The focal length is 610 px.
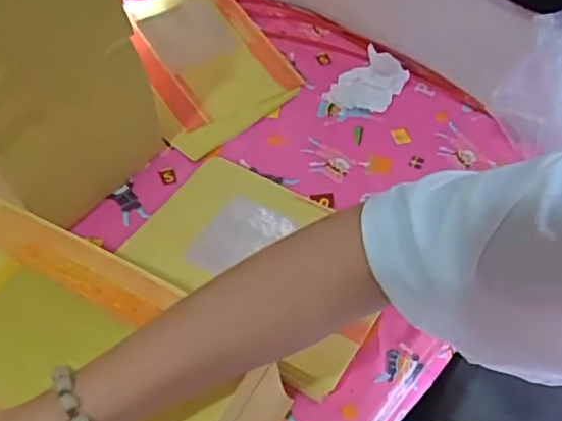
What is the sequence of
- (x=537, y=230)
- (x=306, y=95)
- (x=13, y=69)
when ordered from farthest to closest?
1. (x=306, y=95)
2. (x=13, y=69)
3. (x=537, y=230)

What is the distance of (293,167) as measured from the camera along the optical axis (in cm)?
63.7

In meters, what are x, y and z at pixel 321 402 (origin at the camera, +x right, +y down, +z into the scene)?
(0.033, 0.154, 0.482)

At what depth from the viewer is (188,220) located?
57.7 cm

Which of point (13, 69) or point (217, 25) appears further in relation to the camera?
point (217, 25)

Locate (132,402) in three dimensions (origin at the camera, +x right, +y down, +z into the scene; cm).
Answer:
(-7.1, 9.2, 29.4)

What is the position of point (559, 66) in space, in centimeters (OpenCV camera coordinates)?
(24.8, -12.7, 53.8)

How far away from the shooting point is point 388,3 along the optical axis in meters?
0.697

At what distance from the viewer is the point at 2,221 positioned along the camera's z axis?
0.457 metres

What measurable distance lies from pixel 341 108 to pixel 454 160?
0.137 meters

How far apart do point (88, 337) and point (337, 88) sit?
40.6 centimetres

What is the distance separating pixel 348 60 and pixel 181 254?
320 mm

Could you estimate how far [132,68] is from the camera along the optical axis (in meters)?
0.576

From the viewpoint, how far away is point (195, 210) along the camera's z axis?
581mm

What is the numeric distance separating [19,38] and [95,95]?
3.60 inches

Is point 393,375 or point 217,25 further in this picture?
point 217,25

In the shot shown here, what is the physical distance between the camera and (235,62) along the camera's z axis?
0.747 metres

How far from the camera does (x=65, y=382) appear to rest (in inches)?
11.42

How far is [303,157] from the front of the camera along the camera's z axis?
647 millimetres

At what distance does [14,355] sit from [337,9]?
1.814 feet

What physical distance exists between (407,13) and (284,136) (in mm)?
193

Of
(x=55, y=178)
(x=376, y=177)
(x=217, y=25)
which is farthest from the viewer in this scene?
(x=217, y=25)

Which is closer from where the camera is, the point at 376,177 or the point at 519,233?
the point at 519,233
